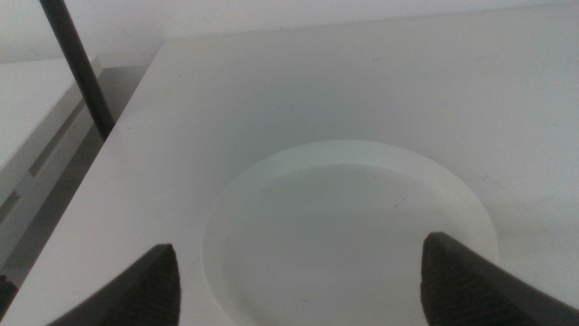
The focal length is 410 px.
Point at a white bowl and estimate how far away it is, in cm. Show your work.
Pixel: (353, 226)
Edge pixels: (206, 233), (494, 233)
Size in the image = 494 − 206 = 288 px
Actual size ≈ 18.5 cm
Depth = focal length × actual size / size in the image = 410 × 18.5 / 288 = 26.3 cm
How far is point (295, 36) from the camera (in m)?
0.59
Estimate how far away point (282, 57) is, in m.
0.54
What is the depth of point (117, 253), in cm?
29.3
